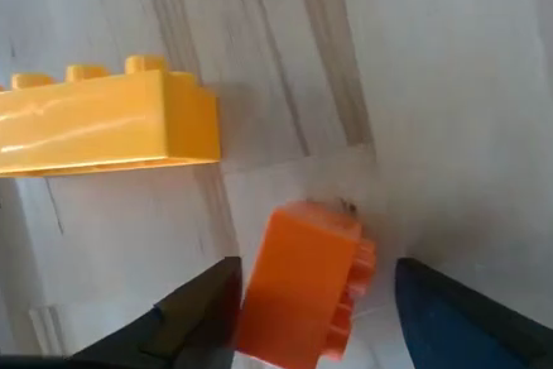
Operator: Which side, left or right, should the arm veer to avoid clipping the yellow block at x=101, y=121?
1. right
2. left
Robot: 1. right
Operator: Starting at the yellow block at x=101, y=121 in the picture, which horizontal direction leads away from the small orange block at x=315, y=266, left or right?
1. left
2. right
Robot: 1. left
